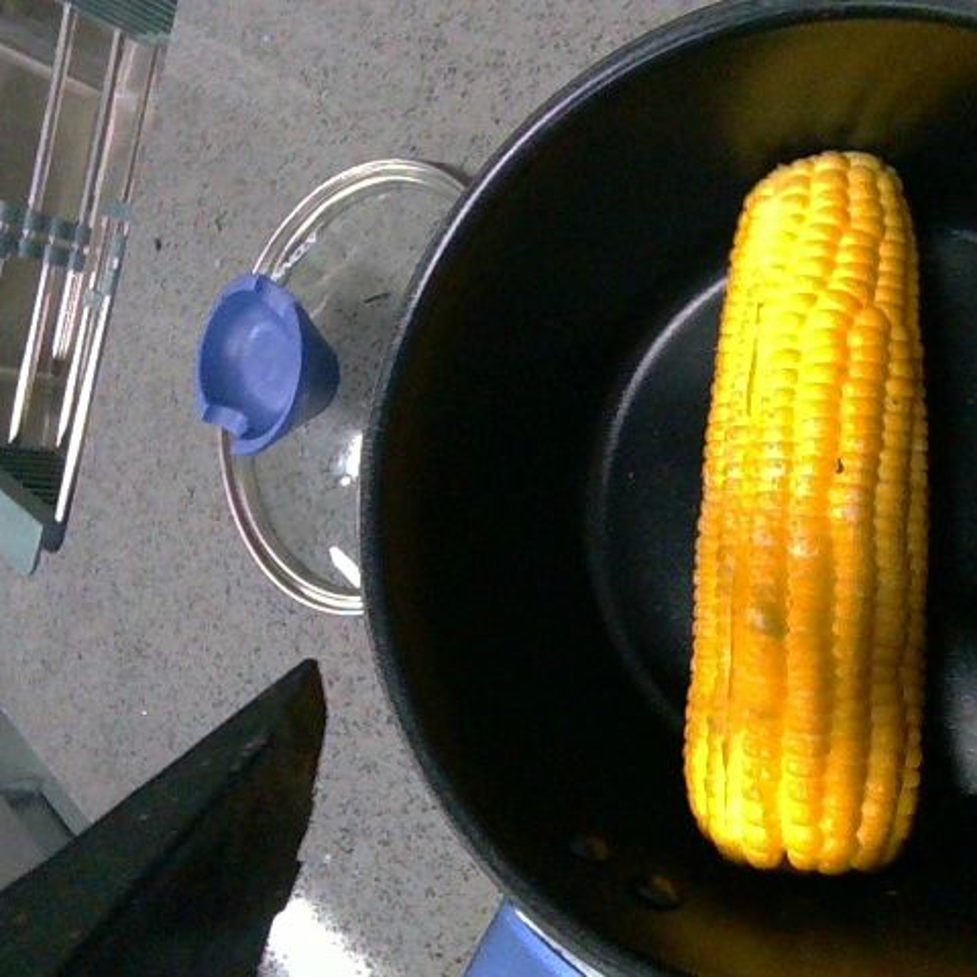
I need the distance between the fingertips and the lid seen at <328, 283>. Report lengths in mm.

My estimate: 271 millimetres.

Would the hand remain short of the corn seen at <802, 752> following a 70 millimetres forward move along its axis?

Nope.

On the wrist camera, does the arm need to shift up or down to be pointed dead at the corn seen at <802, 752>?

Nudge it down.

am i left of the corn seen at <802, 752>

Yep.

